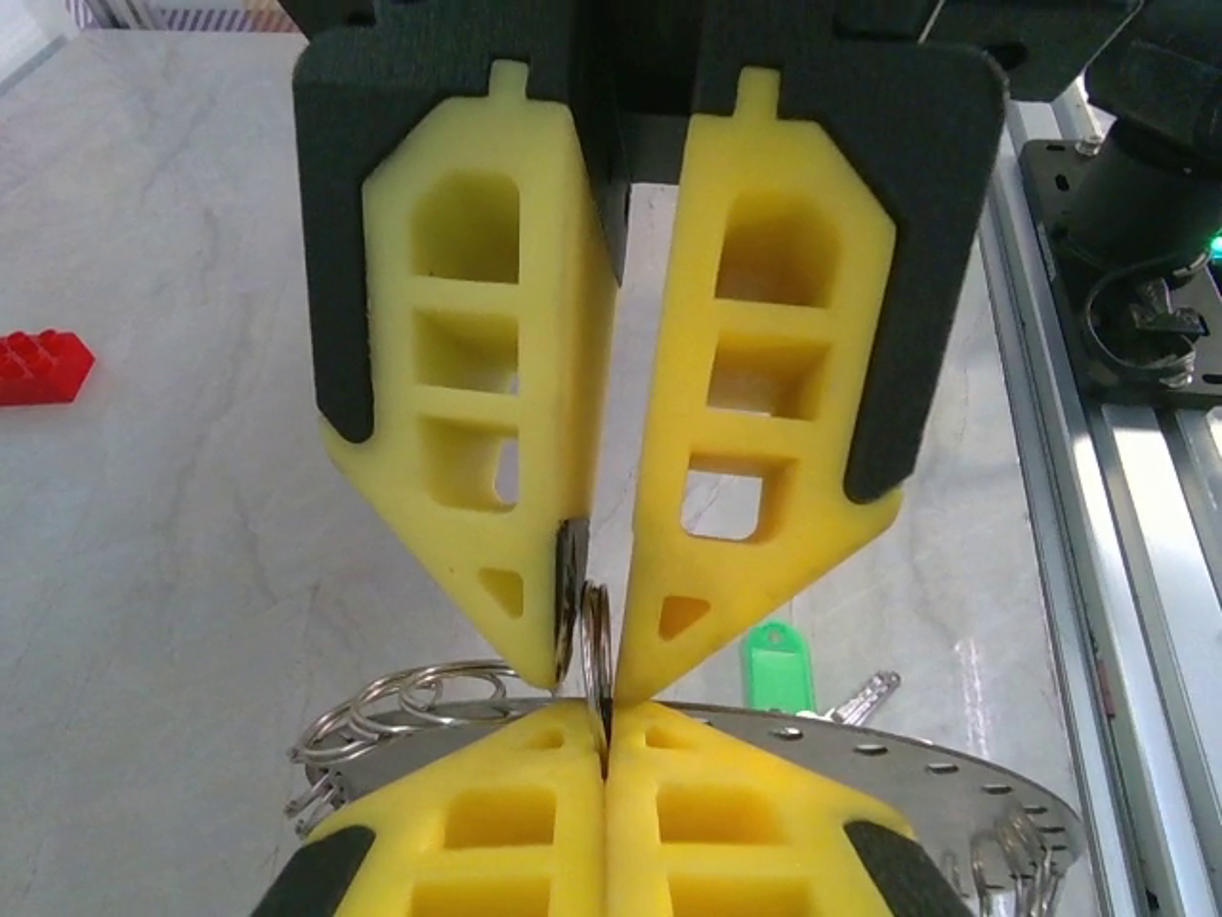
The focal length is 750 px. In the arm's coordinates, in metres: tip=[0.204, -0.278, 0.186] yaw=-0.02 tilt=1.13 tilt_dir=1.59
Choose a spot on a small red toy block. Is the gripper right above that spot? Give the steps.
Small red toy block: at (44, 367)
Going straight down, the gripper lands at: (606, 744)
Offset right in the picture ≈ -0.283 m
Offset up in the picture ≈ 0.233 m
Picture right, in the arm's axes = (cos(yaw), sin(yaw)) = (cos(-0.02), sin(-0.02)) = (1.000, -0.020)
Picture up, in the arm's axes = (-sin(yaw), cos(yaw)) = (0.020, 1.000)
Move = offset right × picture right + offset up × picture up = -0.283 × (1.000, -0.020) + 0.233 × (0.020, 1.000) = (-0.278, 0.239) m
Goal = tip + move = (0.204, -0.278) + (-0.278, 0.239) = (-0.074, -0.039) m
Length of the move = √((-0.278)² + 0.239²) = 0.367 m
Lined up (within 0.02 m)? 0.367 ≥ 0.02, so no
